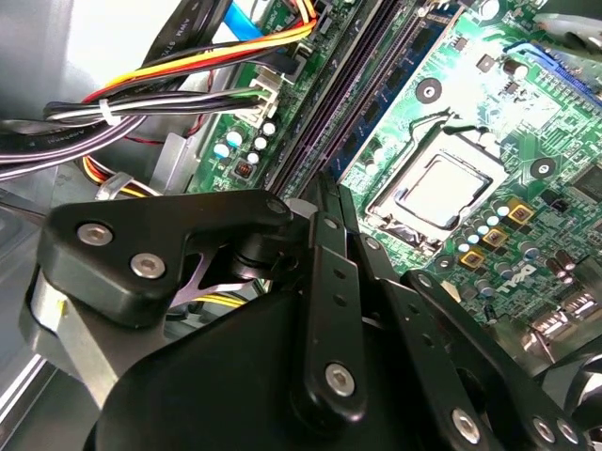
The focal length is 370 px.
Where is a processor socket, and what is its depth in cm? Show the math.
Location: (446, 178)
Edges: (389, 233), (478, 143)
Apparent span = sqrt((478 - 389)^2 + (233 - 143)^2) = 127 px
Actual span ≈ 6.6 cm
Depth = focal length * actual span / apparent span = 370 * 6.6 / 127 = 19.2 cm
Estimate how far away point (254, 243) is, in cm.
11.0
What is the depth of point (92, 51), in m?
0.188
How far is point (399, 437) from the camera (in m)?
0.066
